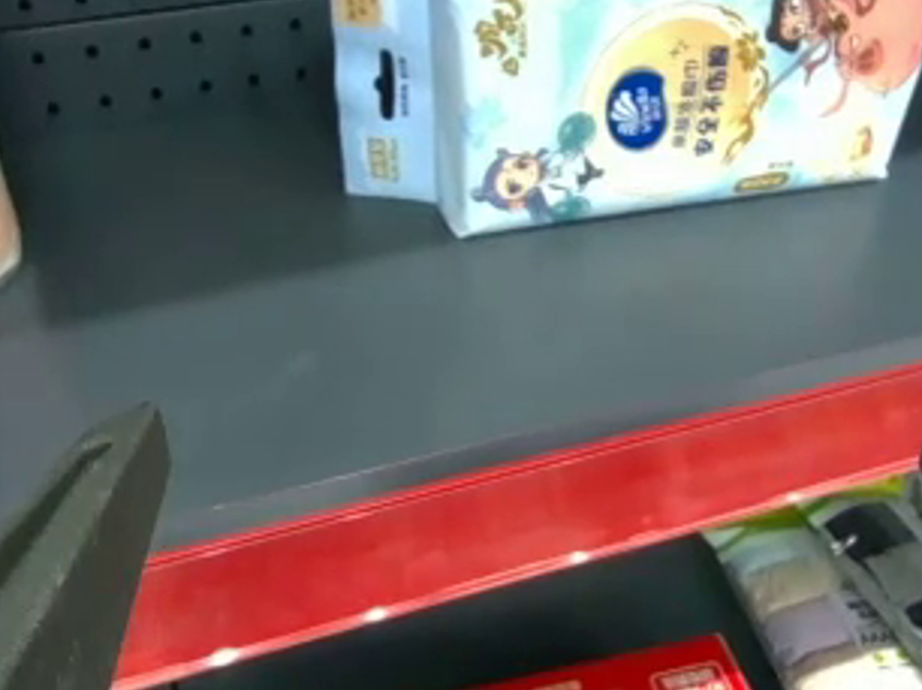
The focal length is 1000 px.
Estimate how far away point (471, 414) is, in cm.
33.3
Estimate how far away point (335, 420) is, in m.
0.333
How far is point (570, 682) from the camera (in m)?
0.605
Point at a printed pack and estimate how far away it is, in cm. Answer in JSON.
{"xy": [649, 73], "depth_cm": 38.3}
